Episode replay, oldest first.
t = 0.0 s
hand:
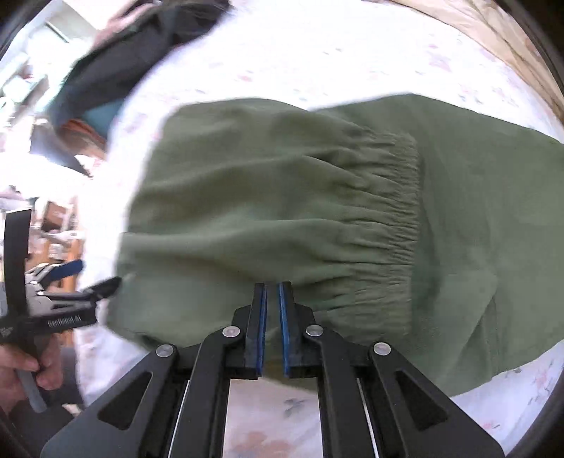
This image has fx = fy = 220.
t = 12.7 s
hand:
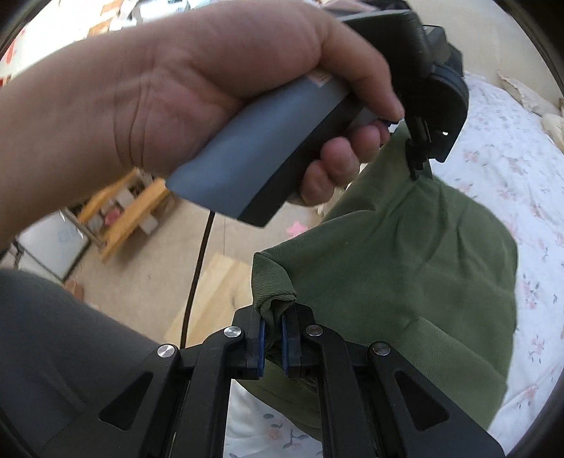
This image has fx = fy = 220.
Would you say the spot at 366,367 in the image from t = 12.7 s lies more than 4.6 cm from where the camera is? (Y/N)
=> Y
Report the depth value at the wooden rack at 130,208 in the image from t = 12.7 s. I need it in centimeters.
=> 117.8 cm or so.
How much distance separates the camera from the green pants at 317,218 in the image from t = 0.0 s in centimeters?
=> The green pants at 317,218 in the image from t = 0.0 s sits about 14.6 cm away.
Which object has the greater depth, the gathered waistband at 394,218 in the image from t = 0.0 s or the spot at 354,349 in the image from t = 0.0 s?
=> the gathered waistband at 394,218 in the image from t = 0.0 s
